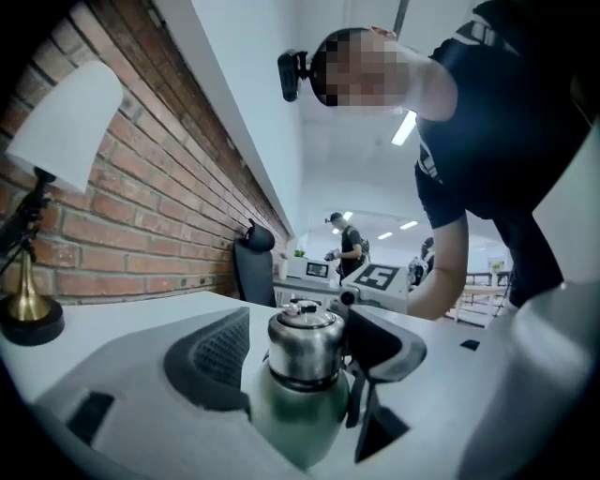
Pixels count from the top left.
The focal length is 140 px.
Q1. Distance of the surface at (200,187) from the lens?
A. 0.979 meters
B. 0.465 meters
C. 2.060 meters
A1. B.

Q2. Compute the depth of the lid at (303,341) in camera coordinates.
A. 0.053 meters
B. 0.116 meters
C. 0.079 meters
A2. C.

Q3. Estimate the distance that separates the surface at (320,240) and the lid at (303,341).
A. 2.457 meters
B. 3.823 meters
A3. B.

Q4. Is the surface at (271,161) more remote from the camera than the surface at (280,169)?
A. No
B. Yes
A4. A.

